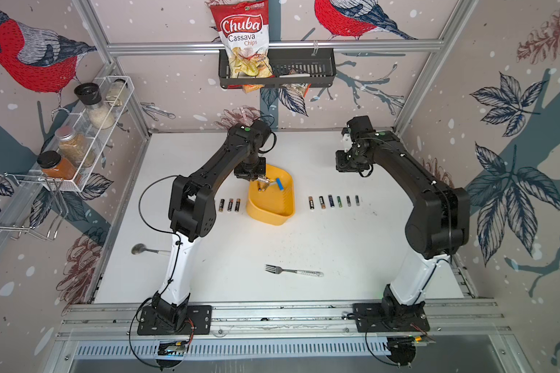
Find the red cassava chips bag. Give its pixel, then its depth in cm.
(247, 45), 86.0 cm
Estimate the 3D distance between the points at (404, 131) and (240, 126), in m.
0.916
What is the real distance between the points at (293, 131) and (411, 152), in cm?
53.6
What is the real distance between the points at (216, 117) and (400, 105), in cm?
84.9
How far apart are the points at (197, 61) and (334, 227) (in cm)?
80.8
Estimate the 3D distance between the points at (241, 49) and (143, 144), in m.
0.702
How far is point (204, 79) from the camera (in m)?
1.096
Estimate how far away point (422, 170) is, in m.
0.562
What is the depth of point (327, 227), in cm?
93.6
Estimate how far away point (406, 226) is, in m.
0.550
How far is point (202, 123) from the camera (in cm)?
125.1
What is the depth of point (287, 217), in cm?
85.5
